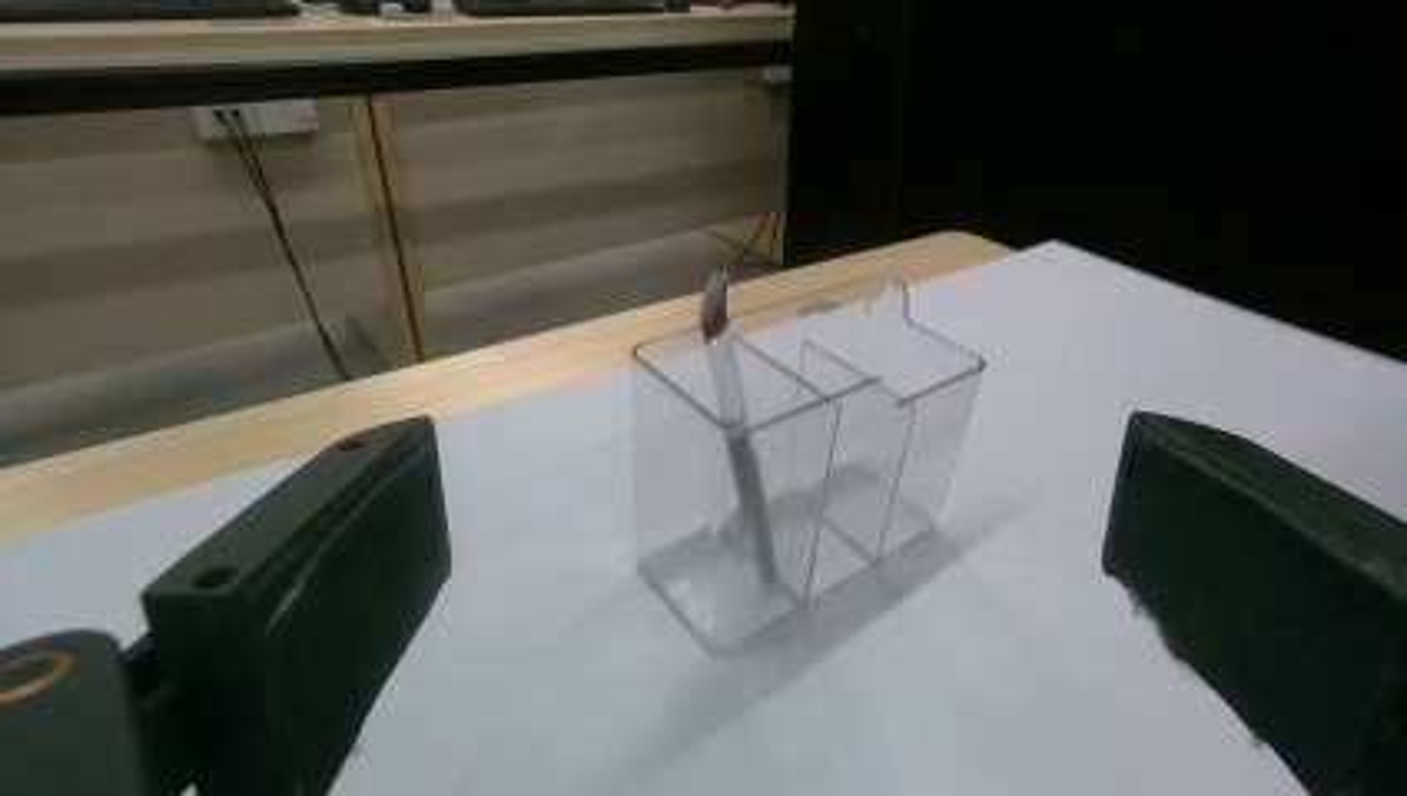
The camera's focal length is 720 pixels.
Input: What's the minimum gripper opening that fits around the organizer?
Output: 13.6 cm
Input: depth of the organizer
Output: 25.0 cm
